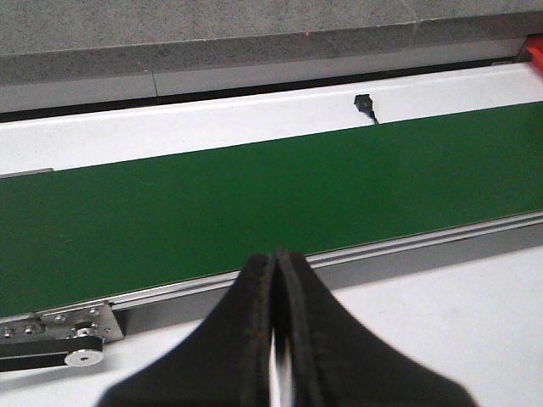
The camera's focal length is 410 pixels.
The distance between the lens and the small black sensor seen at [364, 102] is 0.61 meters.
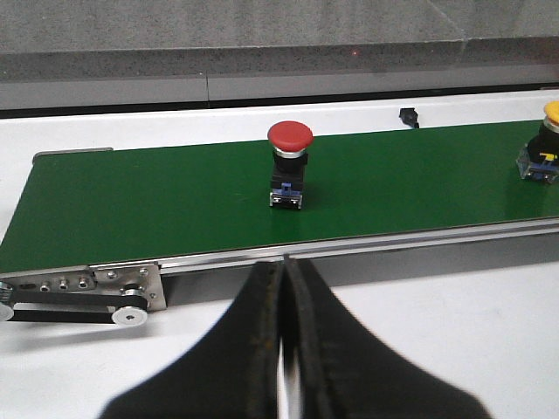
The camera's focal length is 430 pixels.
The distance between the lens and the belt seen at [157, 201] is 0.40 meters.
